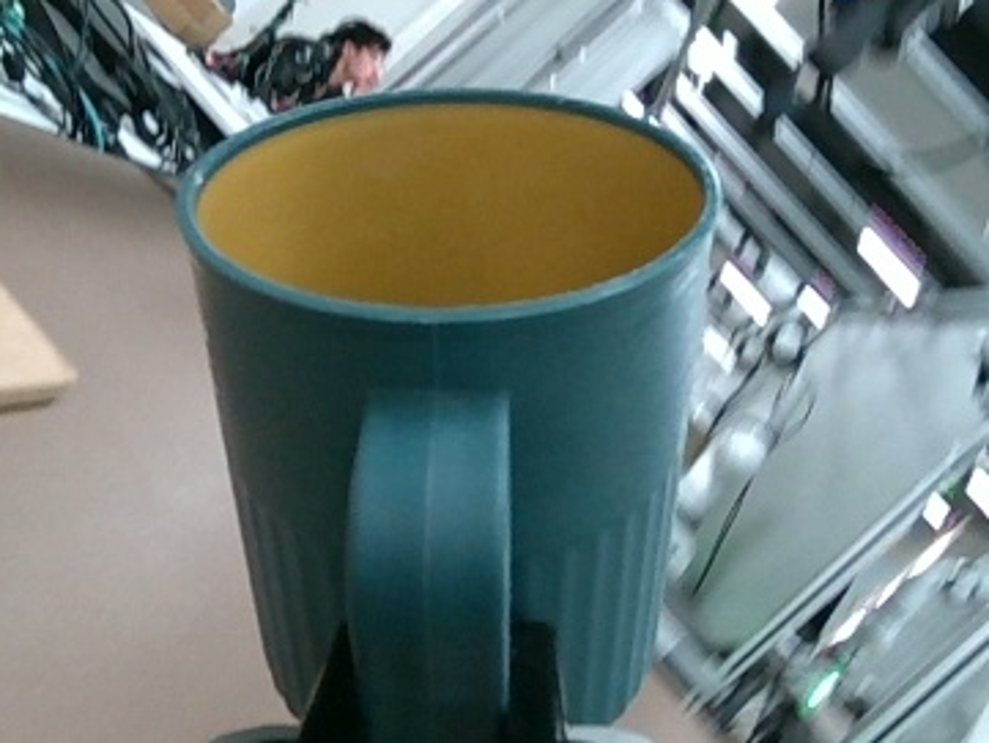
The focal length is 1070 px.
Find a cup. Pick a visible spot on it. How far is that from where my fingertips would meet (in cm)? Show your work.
Where the fingertips would meet: pixel (443, 682), depth ≈ 16.4 cm
Cup: pixel (456, 281), depth ≈ 18.6 cm
Forward = object depth − fingertip depth = 18.6 − 16.4 = 2.2 cm
Right of the fingertips ≈ 0.1 cm
Down from the fingertips ≈ -6.2 cm
Total distance = √(forward² + right² + down²) = √(2.2² + 0.1² + (-6.2)²) = 6.6 cm
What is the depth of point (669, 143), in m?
0.159
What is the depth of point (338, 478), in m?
0.124
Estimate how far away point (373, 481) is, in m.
0.109
